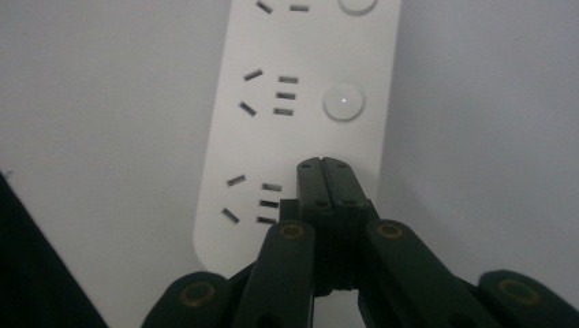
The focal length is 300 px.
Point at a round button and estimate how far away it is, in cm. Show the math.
Location: (343, 97)
Edges: (330, 88), (357, 115)
Apparent span = sqrt((357 - 330)**2 + (115 - 88)**2) = 38 px
Real span ~ 1.4 cm
Depth = focal length * real span / apparent span = 300 * 1.4 / 38 = 11.1 cm
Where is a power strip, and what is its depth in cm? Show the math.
Location: (301, 110)
Edges: (211, 126), (381, 146)
Apparent span = sqrt((381 - 211)**2 + (146 - 126)**2) = 171 px
Real span ~ 6.5 cm
Depth = focal length * real span / apparent span = 300 * 6.5 / 171 = 11.4 cm
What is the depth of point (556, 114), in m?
0.130
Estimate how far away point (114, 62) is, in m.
0.159
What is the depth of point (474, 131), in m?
0.134
